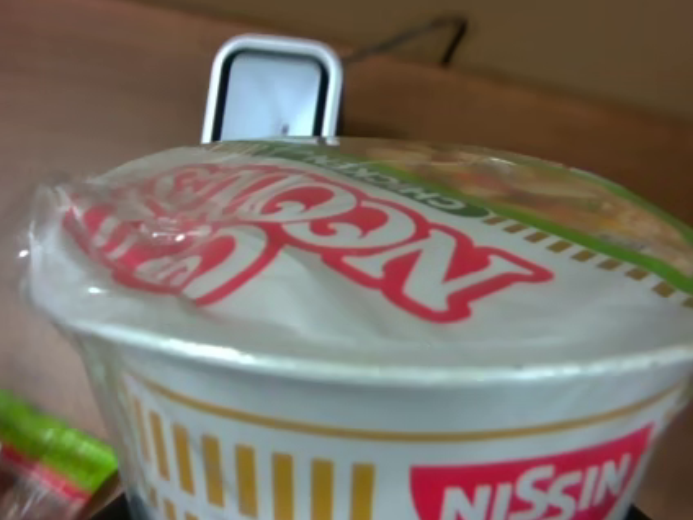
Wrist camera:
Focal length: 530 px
Q: What is the depth value of the surface at (64,517)?
A: 33.5 cm
Q: Which has the larger distance to the camera, the surface at (43,98) or the surface at (43,419)?
A: The surface at (43,98)
Q: Tell me the distance between the camera and the surface at (43,470).
A: 34.1 cm
